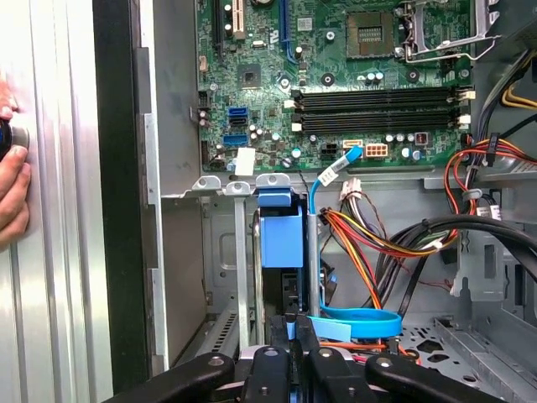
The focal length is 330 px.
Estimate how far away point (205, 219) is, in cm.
33.1
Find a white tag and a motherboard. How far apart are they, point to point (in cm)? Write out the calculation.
White tag: pixel (329, 175), depth ~ 25.8 cm
Motherboard: pixel (306, 80), depth ~ 30.3 cm
Gap across the image ~ 9.3 cm
Depth gap = 30.3 - 25.8 = 4.5 cm
Total distance = sqrt(gap across the image**2 + depth gap**2) = sqrt(9.3**2 + 4.5**2) = 10.3 cm
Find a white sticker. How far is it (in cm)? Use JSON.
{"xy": [247, 154], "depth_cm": 25.8}
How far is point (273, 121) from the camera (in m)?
0.307
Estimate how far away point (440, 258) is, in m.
0.316
